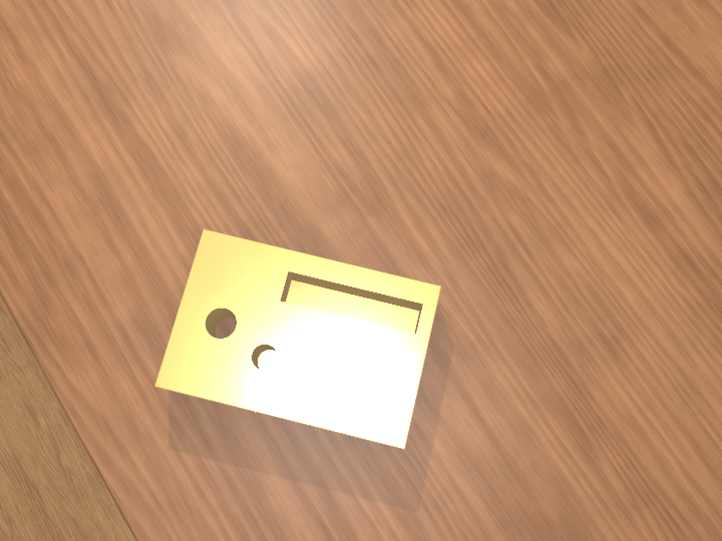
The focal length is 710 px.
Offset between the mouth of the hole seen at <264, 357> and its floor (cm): 2.7
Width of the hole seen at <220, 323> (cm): 1.9
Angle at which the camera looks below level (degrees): 77
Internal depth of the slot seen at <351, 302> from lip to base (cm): 2.4
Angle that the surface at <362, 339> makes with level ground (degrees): 0
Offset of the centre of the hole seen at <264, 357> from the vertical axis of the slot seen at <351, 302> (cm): 6.2
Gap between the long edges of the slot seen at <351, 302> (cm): 1.9
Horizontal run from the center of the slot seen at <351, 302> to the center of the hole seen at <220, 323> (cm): 8.0
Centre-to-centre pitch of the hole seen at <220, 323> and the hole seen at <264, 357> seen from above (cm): 3.4
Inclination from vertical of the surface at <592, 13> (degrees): 90
